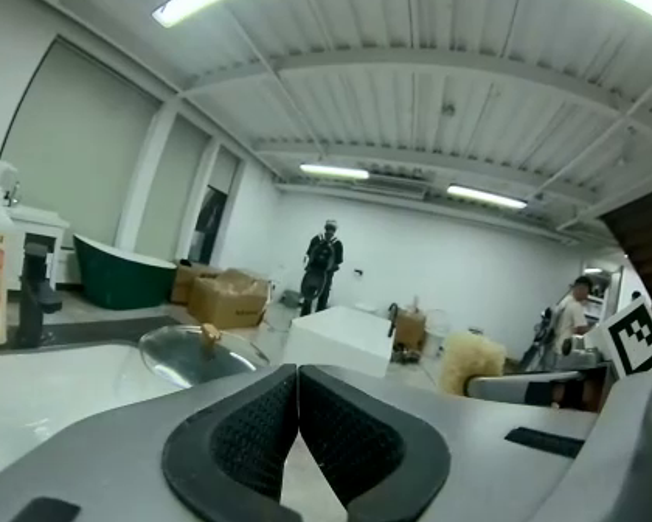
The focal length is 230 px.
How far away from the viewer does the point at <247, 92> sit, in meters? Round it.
roughly 2.53 m
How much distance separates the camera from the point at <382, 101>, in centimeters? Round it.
roughly 235 cm
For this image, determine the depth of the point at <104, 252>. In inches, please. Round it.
roughly 65 in
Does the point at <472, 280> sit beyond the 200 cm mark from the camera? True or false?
true
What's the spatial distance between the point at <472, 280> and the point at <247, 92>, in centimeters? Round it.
roughly 487 cm
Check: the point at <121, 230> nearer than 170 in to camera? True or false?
true
